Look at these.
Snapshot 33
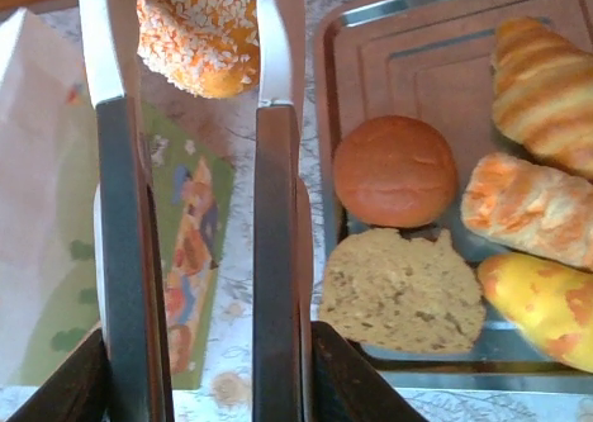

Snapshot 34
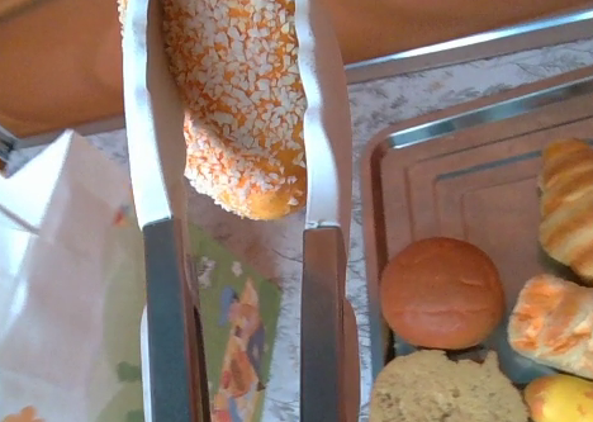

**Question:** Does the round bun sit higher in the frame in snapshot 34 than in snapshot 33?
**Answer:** no

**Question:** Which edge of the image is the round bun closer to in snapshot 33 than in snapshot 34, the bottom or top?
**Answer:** top

